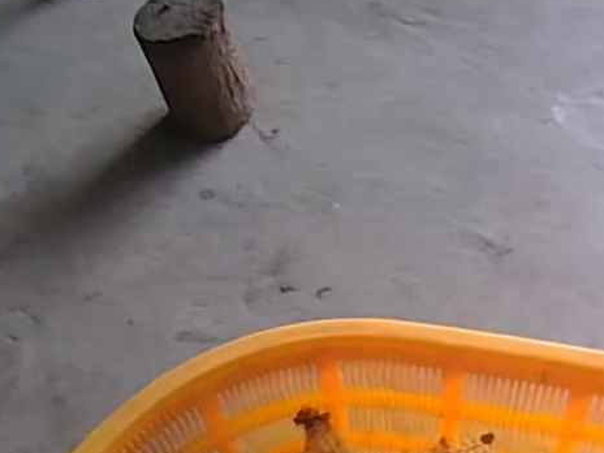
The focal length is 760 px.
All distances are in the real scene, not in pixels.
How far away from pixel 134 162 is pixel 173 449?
82.4 centimetres

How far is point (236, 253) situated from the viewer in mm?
1169

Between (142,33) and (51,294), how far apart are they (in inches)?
17.76

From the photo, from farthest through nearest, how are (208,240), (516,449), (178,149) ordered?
1. (178,149)
2. (208,240)
3. (516,449)

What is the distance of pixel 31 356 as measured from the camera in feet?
3.488

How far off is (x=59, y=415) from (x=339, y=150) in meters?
0.635

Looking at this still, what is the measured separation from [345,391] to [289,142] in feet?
2.454

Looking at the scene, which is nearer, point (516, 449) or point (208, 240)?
point (516, 449)

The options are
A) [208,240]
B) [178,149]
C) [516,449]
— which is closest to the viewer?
[516,449]

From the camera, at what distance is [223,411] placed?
64.3 cm

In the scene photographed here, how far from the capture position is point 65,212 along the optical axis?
130.0 cm

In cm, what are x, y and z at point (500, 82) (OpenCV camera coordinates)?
(37.4, -26.4, 143.3)

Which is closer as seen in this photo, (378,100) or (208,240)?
(208,240)

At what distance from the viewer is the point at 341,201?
1227 millimetres

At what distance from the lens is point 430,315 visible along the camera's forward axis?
3.379 feet

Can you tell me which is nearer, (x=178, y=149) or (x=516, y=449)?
(x=516, y=449)

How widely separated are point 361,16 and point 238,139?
1.695 ft

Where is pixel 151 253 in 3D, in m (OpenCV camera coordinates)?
(-0.230, 0.045, 1.187)

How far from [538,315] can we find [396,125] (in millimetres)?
487

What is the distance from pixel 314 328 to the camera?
24.67 inches

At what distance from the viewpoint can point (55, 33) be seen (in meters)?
1.761

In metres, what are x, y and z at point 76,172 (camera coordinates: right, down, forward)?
(-0.396, -0.090, 1.379)

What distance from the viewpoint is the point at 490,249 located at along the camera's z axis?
43.90 inches
